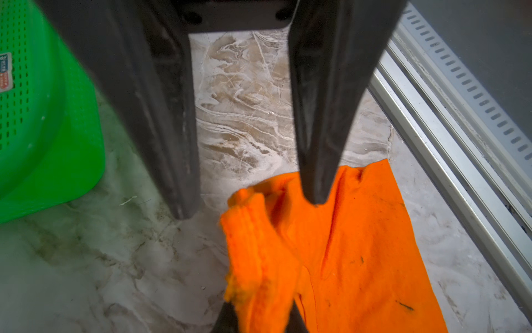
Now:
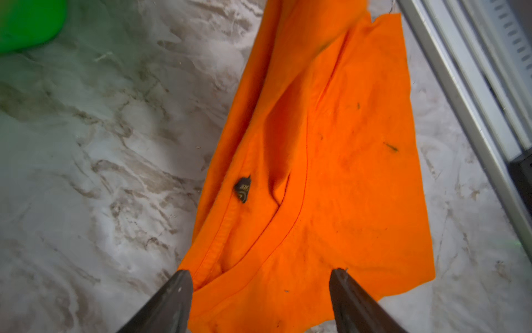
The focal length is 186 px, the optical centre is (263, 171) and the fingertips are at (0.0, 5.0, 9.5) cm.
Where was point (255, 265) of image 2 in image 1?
out of view
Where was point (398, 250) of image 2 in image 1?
out of view
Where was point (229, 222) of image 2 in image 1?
out of view
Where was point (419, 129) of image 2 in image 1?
[434, 261]
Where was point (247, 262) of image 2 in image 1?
out of view
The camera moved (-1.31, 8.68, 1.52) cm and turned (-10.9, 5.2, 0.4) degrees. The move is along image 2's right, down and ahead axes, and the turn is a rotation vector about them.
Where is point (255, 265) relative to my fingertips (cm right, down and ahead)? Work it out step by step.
In image 1: out of view, so can't triangulate
Estimated depth ≈ 15.4 cm
Right of the camera ≈ -0.6 cm
Down from the camera ≈ 7.2 cm
From the fingertips = (right, down, depth) − fingertips = (-0.6, 7.2, 15.4) − (0.0, 5.0, 9.5) = (-0.6, 2.2, 5.9) cm
Is that point where the fingertips would close? no
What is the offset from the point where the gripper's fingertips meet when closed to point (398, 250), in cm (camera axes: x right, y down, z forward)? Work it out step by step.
In image 1: out of view, so can't triangulate
Estimated depth ≈ 17.4 cm
Right of the camera ≈ 12.6 cm
Down from the camera ≈ 6.9 cm
From the fingertips = (right, down, depth) − fingertips = (12.6, 6.9, 17.4) − (0.0, 5.0, 9.5) = (12.6, 1.9, 7.9) cm
Is that point where the fingertips would close? no
